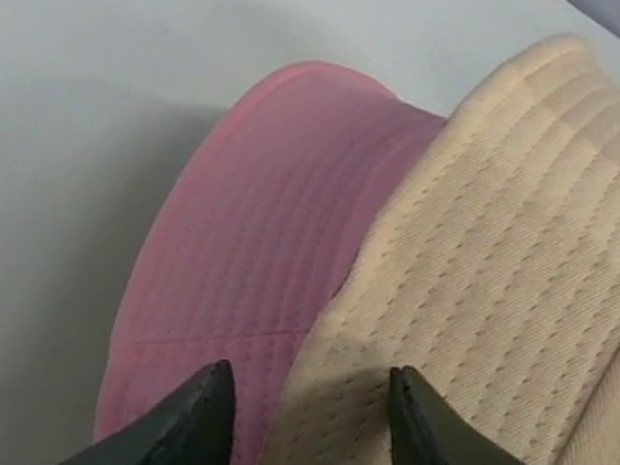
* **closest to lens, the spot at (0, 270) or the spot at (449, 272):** the spot at (449, 272)
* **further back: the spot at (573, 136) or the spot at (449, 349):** the spot at (573, 136)
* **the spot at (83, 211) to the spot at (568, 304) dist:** 190 millimetres
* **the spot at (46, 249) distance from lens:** 272 millimetres
